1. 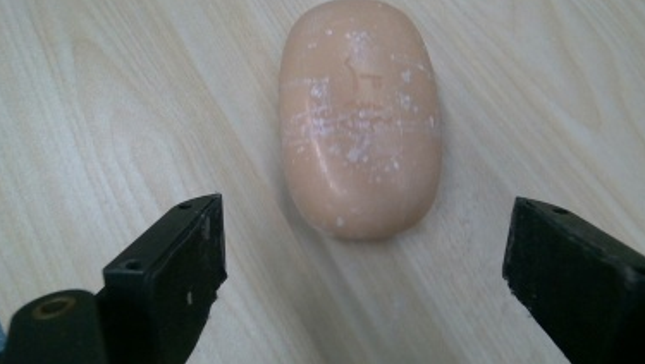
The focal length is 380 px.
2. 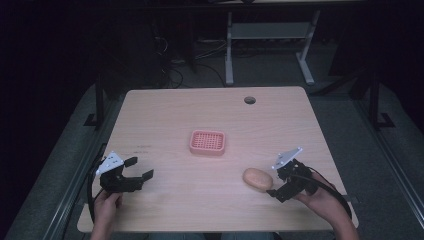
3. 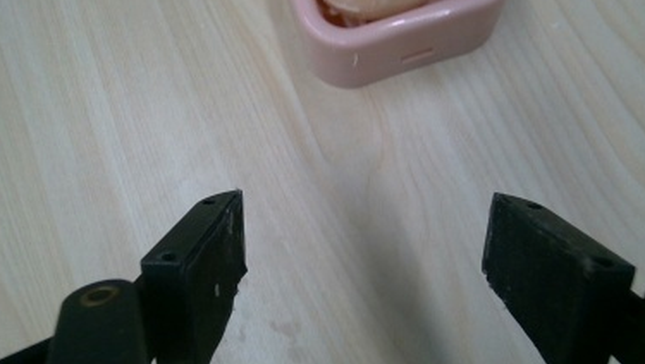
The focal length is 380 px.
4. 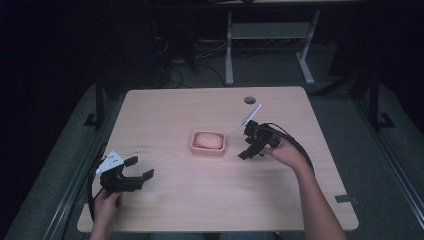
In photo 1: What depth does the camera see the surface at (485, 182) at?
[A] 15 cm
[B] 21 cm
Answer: A
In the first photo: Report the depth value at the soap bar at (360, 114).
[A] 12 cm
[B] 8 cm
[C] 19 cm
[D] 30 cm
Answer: A
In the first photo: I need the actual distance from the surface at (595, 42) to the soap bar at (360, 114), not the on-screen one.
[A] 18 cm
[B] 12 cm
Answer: B
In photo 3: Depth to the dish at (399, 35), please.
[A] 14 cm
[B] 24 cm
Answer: A
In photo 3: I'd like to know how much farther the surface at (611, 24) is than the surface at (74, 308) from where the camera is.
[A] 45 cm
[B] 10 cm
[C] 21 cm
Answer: B
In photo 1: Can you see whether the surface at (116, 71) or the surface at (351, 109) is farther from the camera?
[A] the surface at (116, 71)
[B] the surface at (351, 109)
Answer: A
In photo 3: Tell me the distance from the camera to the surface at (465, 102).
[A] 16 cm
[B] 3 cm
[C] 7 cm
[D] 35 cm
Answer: A
